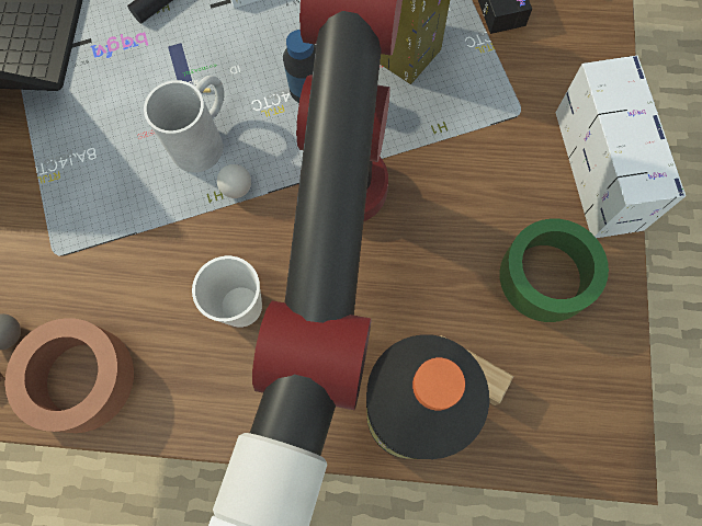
- Find the distance between the point at (650, 117) and the camera. In inches, please.
= 25.8
- Where along the depth axis is the box at pixel (618, 148), counting from the camera, in inches?
= 25.5
- Say how far the point at (204, 377) is from the bottle at pixel (426, 398). In inches, please.
= 15.0
- does the bottle at pixel (426, 398) sit closer to the lens than the point at (38, 420) does
= Yes.
